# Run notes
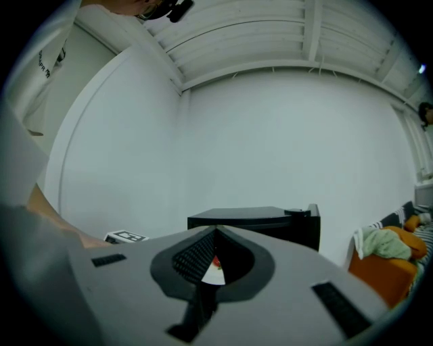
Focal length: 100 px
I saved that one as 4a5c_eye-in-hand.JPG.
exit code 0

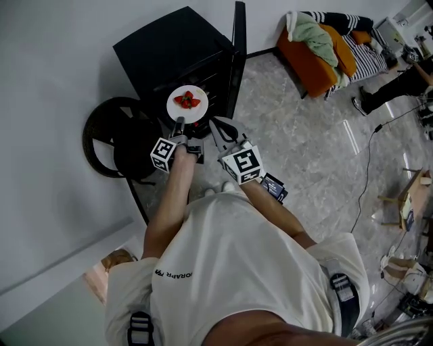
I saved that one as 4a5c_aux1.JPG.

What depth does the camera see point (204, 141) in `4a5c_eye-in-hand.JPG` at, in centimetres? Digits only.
110.0
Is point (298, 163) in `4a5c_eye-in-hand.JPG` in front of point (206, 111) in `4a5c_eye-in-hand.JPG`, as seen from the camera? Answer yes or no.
yes
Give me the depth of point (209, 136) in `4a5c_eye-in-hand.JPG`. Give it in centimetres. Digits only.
109.4
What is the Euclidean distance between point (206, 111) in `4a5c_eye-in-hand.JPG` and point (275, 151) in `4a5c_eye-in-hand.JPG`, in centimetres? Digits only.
94.1
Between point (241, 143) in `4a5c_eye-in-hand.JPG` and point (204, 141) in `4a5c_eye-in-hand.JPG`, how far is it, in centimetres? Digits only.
40.0
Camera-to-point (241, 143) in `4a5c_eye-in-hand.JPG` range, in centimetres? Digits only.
97.6
